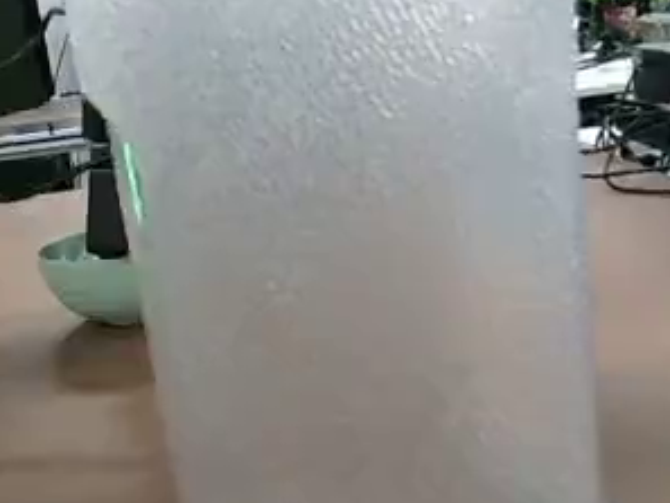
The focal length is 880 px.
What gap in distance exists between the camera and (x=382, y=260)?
133 mm

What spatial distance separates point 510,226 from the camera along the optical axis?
13.5 cm

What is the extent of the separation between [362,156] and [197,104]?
0.025m

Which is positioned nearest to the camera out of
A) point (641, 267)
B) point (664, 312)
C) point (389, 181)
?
point (389, 181)

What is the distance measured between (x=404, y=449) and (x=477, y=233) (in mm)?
37

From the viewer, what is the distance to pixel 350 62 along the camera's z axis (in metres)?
0.124

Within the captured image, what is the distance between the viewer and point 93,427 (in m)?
0.471

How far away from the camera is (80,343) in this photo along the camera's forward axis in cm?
61.2

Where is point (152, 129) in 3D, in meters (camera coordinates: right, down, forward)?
(-0.028, -0.019, 0.134)

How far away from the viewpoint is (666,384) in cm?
42.6

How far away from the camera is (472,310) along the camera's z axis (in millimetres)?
137

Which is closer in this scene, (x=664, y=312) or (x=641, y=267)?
(x=664, y=312)

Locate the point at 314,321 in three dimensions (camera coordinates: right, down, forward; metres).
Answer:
(-0.003, 0.011, 0.136)

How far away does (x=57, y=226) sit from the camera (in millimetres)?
1070

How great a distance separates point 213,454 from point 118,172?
0.165ft

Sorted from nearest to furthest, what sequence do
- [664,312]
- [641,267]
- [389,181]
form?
[389,181], [664,312], [641,267]

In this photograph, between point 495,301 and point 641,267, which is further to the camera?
point 641,267

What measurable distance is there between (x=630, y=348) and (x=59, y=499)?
30.1 centimetres

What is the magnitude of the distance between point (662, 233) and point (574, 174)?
0.586 meters

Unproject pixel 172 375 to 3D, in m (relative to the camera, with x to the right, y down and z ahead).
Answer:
(-0.028, 0.021, 0.152)

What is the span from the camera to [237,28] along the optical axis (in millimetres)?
124
